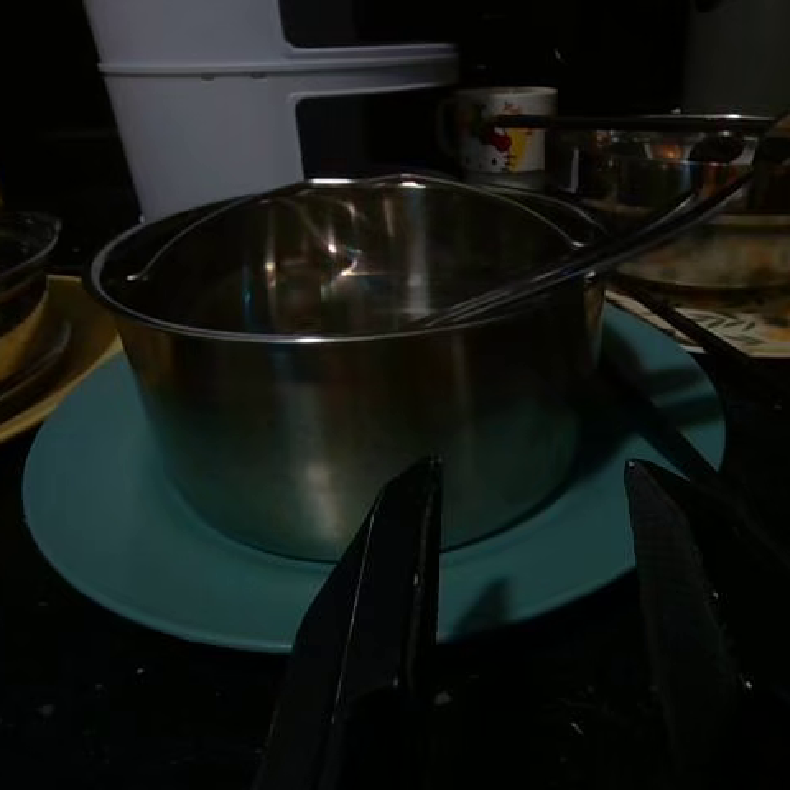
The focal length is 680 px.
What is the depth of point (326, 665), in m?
0.068
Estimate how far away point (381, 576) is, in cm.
7.8
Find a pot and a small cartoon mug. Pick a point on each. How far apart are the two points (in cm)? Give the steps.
Pot: at (290, 390), depth ≈ 14.8 cm
Small cartoon mug: at (484, 148), depth ≈ 53.0 cm
Difference across the image ≈ 19.0 cm
Depth difference = 53.0 − 14.8 = 38.2 cm
Distance = √(difference across the image² + depth difference²) = √(19.0² + 38.2²) = 42.7 cm
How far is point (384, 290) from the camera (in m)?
0.267
